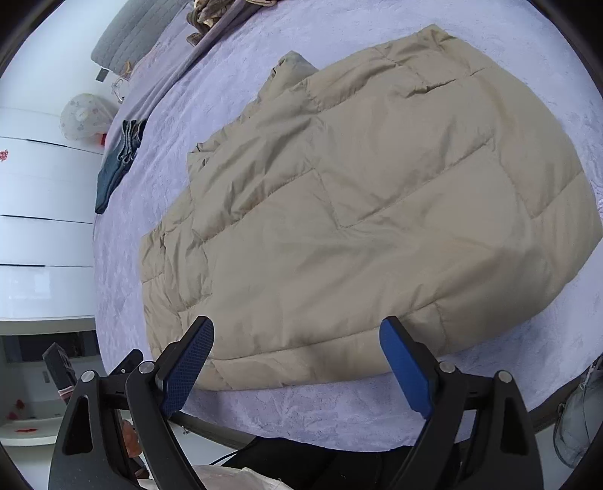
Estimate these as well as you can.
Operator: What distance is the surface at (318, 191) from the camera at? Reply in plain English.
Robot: From where the picture was taken, the surface at (318, 191) is about 168mm away.
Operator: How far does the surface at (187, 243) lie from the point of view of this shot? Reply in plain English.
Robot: The depth at the surface at (187, 243) is 250mm.
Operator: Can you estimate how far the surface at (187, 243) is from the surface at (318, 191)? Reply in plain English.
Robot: From the surface at (318, 191) to the surface at (187, 243) it is 168mm.
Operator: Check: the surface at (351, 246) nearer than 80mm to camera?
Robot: No
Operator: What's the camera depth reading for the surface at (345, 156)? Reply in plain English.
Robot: In camera coordinates, the surface at (345, 156) has a depth of 157mm.
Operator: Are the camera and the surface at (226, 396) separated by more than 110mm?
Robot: Yes
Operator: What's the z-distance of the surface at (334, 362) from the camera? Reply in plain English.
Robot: The surface at (334, 362) sits 153mm from the camera.
